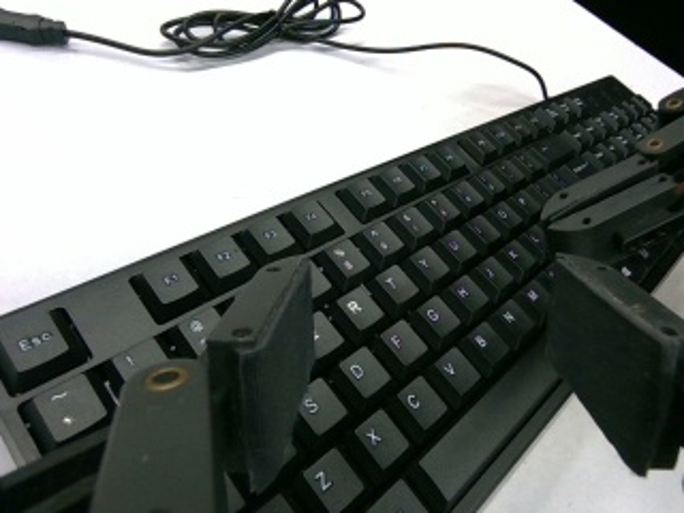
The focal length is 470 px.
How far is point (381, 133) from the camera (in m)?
0.266
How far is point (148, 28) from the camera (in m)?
0.256
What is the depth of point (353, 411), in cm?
14.4
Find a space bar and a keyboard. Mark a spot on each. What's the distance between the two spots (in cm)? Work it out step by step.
Space bar: at (447, 471), depth ~ 14.3 cm
Keyboard: at (434, 396), depth ~ 15.5 cm
Difference in the image plane ~ 2.0 cm
Depth difference = 15.5 - 14.3 = 1.2 cm
Total distance = sqrt(difference in the image plane**2 + depth difference**2) = sqrt(2.0**2 + 1.2**2) = 2.3 cm
